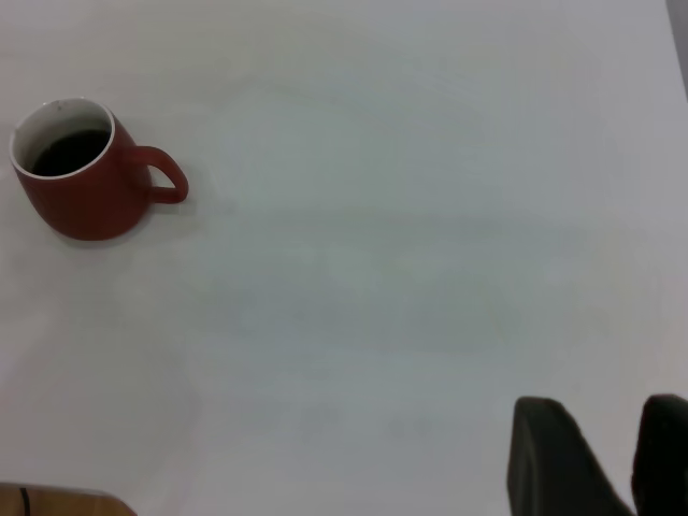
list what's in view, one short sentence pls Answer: A red mug with dark contents, a pale tabletop, black gripper fingers and a bit of brown surface at the bottom left corner.
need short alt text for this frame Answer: Wrist camera view of a mostly empty surface
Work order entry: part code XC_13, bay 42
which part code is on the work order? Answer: Part code XC_13
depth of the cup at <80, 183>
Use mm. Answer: 504
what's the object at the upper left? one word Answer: Mug
